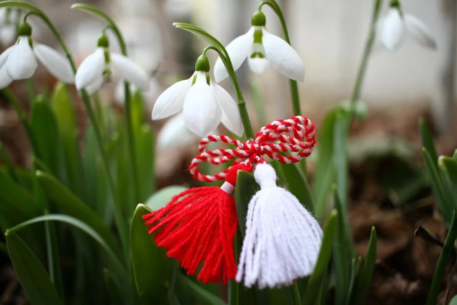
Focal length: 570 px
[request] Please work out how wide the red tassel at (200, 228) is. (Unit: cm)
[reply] 3.2 cm
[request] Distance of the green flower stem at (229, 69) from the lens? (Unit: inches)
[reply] 8.2 in
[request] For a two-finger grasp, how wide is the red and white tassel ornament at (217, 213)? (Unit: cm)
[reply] 6.7 cm
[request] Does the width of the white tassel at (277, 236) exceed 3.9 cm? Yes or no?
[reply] no
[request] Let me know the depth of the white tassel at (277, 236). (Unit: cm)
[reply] 18.2 cm
